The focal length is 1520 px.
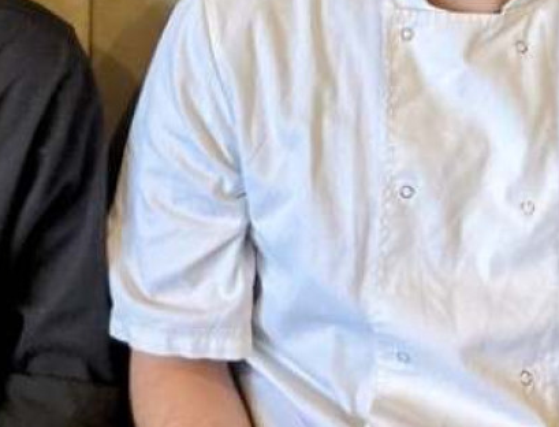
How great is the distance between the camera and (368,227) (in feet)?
4.55

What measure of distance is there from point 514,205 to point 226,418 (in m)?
0.33

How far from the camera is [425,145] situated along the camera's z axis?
1376 mm

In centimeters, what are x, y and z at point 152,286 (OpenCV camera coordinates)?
(-12, 7, 141)

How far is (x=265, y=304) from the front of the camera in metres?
1.45

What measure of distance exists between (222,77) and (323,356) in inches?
10.8

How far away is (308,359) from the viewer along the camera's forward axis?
144 centimetres

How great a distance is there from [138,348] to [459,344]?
294 mm

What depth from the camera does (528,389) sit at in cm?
139

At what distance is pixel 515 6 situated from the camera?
4.53 ft

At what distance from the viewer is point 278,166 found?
1394 mm

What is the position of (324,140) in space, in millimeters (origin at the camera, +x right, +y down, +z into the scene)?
(41, -66, 1388)

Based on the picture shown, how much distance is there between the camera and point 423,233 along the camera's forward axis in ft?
4.52

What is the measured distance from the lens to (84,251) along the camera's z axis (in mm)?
1449

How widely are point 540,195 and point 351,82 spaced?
0.63 feet

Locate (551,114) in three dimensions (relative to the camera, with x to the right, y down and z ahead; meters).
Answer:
(0.24, -0.09, 1.38)

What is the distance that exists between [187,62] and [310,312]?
10.2 inches

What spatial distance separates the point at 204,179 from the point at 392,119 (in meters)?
0.18
